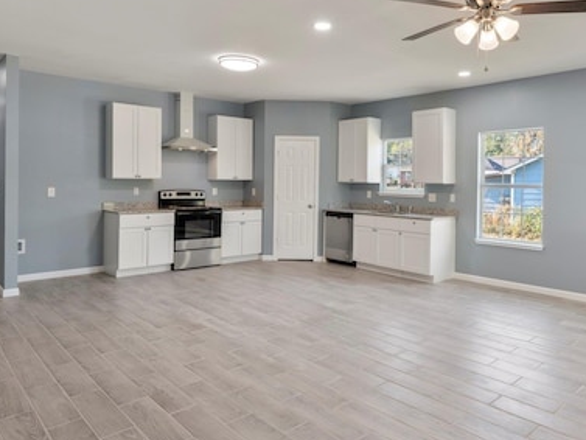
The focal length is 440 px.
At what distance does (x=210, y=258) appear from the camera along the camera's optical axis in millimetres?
7084

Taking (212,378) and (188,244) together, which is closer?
(212,378)

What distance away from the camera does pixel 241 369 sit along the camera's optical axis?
11.1 ft

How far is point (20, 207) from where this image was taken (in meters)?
6.10

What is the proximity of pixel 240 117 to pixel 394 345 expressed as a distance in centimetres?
538

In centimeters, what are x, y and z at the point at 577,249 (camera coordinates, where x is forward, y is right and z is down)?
(489, 333, 35)

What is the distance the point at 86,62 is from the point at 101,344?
329 cm

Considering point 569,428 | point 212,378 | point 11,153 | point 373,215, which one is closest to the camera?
point 569,428

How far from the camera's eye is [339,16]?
134 inches

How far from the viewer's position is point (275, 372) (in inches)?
130

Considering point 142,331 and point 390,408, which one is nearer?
point 390,408

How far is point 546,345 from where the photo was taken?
359 centimetres

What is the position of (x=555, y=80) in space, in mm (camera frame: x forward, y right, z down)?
(4938, 3184, -1691)

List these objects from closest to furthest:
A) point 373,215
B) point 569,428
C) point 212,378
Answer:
point 569,428
point 212,378
point 373,215

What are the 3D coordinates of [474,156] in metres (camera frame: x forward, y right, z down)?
(5.86, 2.53, -0.88)

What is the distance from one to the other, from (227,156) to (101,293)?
9.71 feet

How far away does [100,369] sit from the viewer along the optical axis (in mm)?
3462

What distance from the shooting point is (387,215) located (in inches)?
255

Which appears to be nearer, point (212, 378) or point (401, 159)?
point (212, 378)

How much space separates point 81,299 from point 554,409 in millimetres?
4757

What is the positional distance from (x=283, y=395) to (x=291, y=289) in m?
2.66

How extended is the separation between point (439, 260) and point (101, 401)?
4.37m

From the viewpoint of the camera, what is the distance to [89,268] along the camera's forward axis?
263 inches
